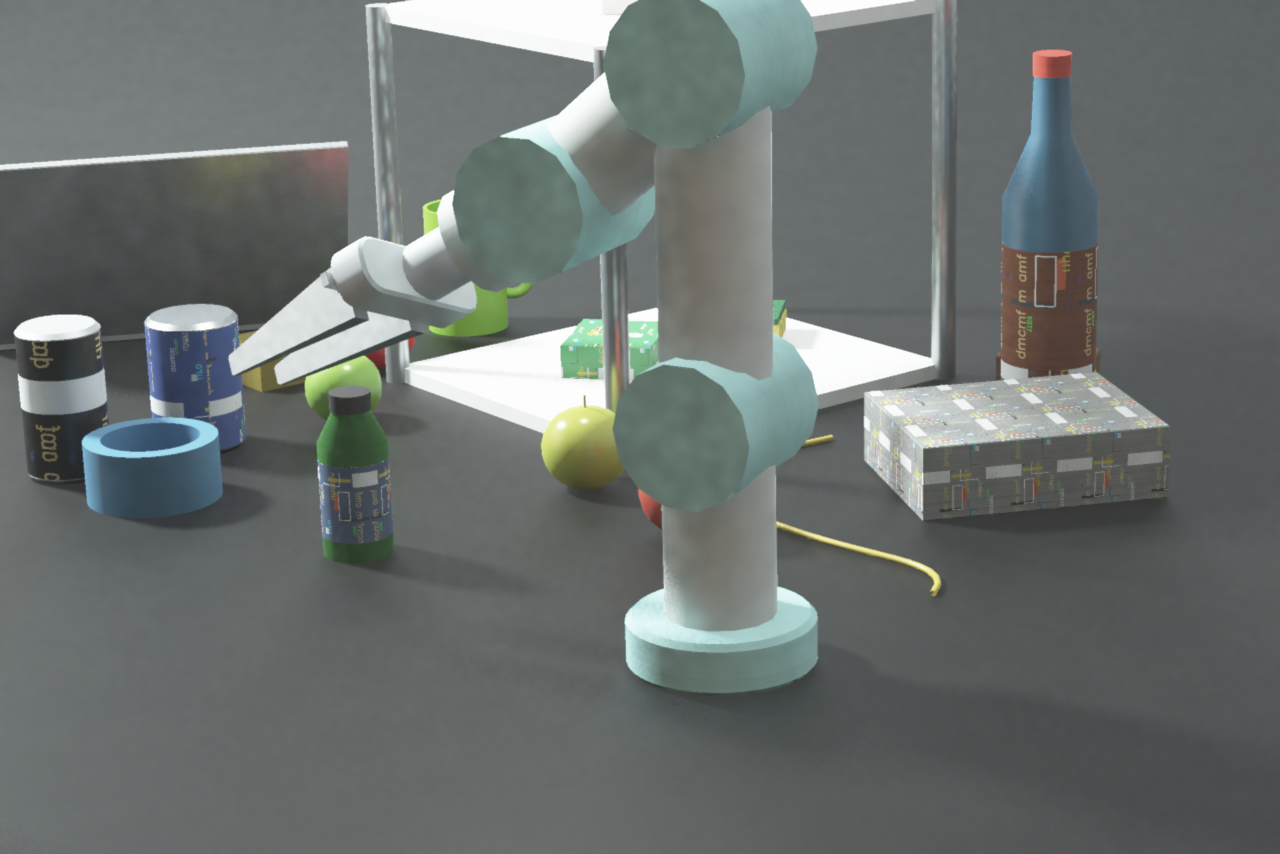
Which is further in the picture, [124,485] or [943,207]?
[943,207]

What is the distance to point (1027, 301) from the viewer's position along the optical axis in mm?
2265

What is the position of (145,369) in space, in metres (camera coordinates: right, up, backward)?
(-0.442, 0.051, -2.556)

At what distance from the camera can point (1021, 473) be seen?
82.74 inches

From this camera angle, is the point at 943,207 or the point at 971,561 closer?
the point at 971,561

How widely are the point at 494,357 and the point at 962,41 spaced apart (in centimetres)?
179.4

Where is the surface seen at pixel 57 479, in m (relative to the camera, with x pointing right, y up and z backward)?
(-0.455, -0.041, -2.234)

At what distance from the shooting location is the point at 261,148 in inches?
99.78

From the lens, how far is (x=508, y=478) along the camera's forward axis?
7.292 feet

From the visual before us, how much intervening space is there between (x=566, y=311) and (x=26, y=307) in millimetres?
500

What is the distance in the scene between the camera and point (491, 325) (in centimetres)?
264.0

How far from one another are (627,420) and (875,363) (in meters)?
0.73

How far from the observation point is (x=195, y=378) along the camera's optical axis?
89.59 inches

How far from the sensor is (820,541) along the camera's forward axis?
2056 mm

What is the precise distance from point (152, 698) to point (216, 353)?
1.714 ft

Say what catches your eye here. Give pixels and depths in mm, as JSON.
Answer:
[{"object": "box", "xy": [1015, 445], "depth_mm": 2094}]

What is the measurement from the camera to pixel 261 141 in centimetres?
356.0

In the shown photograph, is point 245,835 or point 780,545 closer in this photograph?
point 245,835
